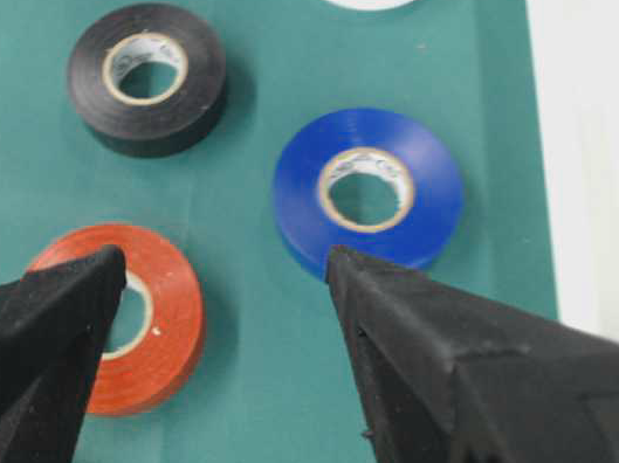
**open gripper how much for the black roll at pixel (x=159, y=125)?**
6.8 centimetres.

